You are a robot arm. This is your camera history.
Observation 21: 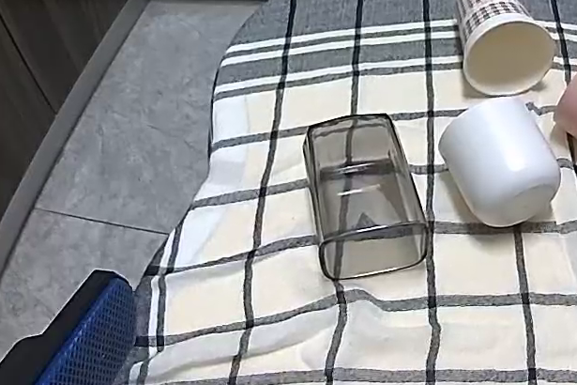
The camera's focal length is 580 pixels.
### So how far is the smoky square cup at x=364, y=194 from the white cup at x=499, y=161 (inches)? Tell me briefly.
Estimated: 4.0 in.

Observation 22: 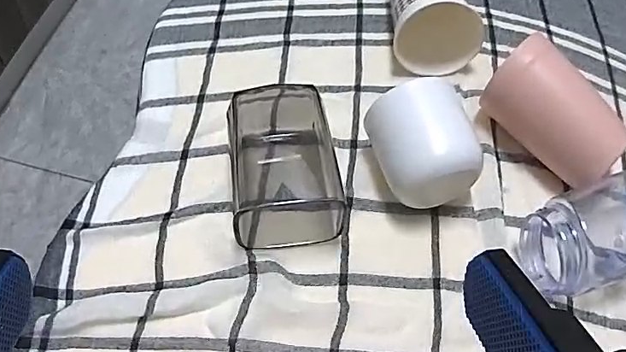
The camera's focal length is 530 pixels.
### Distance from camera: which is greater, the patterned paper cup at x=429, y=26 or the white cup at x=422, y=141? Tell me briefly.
The patterned paper cup, I'd say.

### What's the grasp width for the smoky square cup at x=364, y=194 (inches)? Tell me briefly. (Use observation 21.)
I'd put it at 2.8 in.

